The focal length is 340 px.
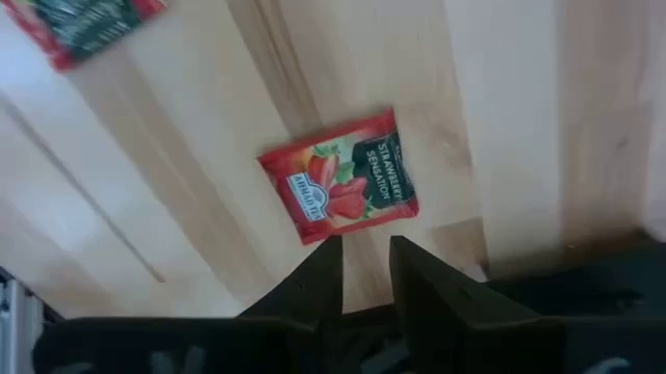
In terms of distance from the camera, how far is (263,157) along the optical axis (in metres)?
0.182

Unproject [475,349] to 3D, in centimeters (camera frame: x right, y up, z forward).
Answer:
(2.3, -2.6, 5.4)

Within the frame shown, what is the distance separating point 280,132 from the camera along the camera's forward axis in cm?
17.5

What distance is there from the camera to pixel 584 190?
0.611 feet

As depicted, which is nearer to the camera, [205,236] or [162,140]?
[162,140]

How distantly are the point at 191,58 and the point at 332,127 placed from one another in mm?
74

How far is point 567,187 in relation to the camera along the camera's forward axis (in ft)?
0.609

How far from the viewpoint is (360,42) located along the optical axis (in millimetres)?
151

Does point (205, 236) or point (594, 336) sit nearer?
point (594, 336)

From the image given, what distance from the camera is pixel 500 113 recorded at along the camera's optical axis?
16.5cm

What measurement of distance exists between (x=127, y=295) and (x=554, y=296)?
0.291m

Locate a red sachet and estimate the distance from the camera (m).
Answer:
[341,191], 0.190 m

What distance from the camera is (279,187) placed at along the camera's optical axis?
0.191m

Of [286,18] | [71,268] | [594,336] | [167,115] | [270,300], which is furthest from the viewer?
[71,268]

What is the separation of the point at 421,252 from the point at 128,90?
0.161 m

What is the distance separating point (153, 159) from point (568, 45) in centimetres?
21.3

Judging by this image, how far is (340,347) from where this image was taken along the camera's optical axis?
0.236 m

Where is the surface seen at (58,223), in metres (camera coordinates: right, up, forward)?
(-0.177, -0.022, 0.214)
